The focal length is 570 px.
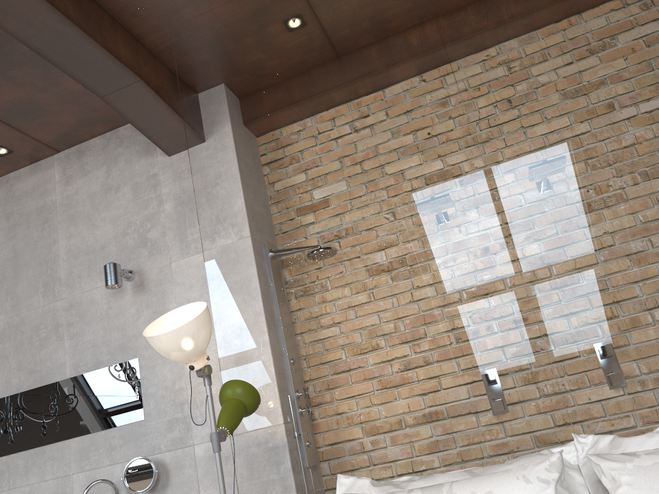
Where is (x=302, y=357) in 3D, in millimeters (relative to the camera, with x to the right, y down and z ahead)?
(-119, 494, 2540)

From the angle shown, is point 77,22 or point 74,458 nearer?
point 77,22

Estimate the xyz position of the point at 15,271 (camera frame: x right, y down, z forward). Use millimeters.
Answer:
(-2247, 177, 4079)

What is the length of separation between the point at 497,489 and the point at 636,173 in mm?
1375

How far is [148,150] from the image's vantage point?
395 centimetres

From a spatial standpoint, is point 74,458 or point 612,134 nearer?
point 612,134

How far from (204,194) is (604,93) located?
191 centimetres

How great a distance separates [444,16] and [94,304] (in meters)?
2.78

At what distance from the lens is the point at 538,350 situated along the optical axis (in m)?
2.23

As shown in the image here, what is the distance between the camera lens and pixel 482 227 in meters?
2.42

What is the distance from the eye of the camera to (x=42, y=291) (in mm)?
3955

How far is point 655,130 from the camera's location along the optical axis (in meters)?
2.29

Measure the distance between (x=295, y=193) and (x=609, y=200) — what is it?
137 cm

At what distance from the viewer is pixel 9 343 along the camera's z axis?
393 centimetres

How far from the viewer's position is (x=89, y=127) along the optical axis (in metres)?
4.02

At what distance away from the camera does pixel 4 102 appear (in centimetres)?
360

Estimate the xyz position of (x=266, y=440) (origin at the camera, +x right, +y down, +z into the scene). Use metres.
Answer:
(-0.27, 0.85, 2.50)

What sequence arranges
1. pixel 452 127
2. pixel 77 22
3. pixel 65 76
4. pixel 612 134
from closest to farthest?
pixel 612 134, pixel 452 127, pixel 77 22, pixel 65 76

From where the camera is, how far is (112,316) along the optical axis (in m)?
3.70

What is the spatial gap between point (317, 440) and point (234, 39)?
2.13 m

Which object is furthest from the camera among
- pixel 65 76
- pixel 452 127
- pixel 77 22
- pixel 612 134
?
pixel 65 76

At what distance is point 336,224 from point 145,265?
1.65 m

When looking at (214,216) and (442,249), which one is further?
(214,216)
